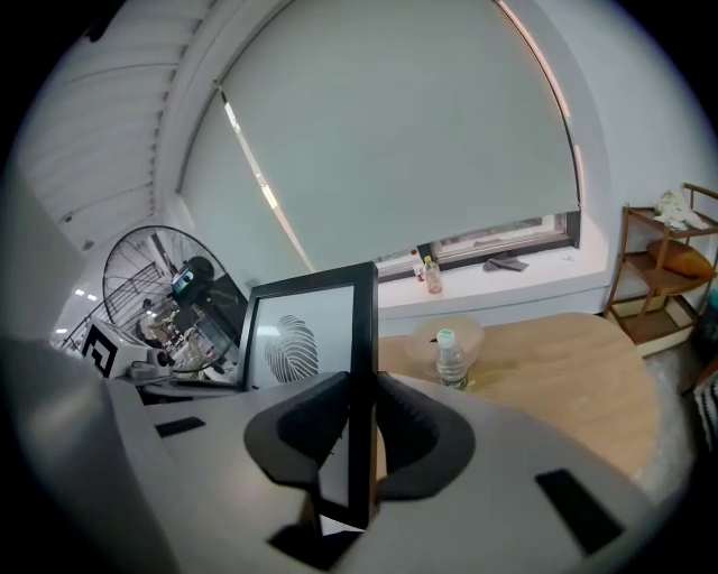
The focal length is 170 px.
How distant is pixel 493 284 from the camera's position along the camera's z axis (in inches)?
33.17

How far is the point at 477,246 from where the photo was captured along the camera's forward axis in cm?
118.8

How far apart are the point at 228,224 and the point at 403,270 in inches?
82.15

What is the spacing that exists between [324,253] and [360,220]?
448mm

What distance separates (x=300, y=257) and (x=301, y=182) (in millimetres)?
676

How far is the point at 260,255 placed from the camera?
1766mm

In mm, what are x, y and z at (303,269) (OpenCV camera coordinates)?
(-556, -161, 1628)

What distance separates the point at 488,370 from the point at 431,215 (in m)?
0.858

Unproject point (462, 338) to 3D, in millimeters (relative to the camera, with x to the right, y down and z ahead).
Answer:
(337, 171, 494)

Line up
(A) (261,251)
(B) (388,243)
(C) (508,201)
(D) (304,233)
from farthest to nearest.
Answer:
(A) (261,251) → (D) (304,233) → (B) (388,243) → (C) (508,201)

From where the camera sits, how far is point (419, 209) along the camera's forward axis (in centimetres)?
94.5

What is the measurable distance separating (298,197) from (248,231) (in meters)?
0.871

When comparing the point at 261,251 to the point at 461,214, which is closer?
the point at 461,214

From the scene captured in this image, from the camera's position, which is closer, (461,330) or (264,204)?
(461,330)

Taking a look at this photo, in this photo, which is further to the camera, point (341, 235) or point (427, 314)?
point (341, 235)

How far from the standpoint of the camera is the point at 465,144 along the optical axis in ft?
2.136

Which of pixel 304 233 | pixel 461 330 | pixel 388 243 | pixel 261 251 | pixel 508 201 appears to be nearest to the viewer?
pixel 461 330

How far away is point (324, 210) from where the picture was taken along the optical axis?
3.864ft

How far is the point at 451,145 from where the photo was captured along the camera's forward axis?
26.85 inches

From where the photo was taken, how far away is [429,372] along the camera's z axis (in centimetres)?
50.2

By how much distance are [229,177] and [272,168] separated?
2.221 ft

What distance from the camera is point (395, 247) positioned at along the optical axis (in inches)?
44.91

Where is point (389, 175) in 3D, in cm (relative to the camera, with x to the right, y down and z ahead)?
(17.9, -65.6, 89.7)
